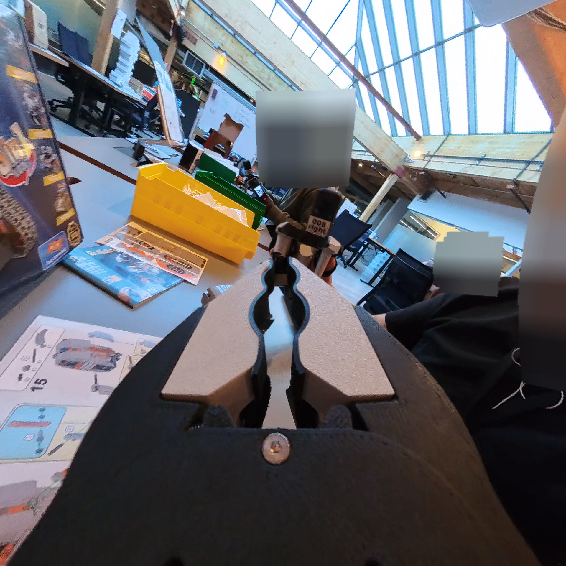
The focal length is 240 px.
Operator: What distance is there between the grey table seen at (92, 294) and the sticker sheet seen at (153, 248) in mm? Just the number.
Robot: 178
Operator: Report the depth value at the yellow bin seen at (189, 211). Report lengths in mm. Just the number.
Robot: 529
Operator: From the camera, how far is the blue booklet seen at (122, 275) in mm? Just the number.
Robot: 343
Operator: Checking: how far is the big kit box seen at (27, 183) from my camera right now in mm? Just the number.
Robot: 225
Operator: what is distance of the open instruction booklet seen at (76, 367) to the camera
Report lengths in mm. Just the number.
Robot: 216
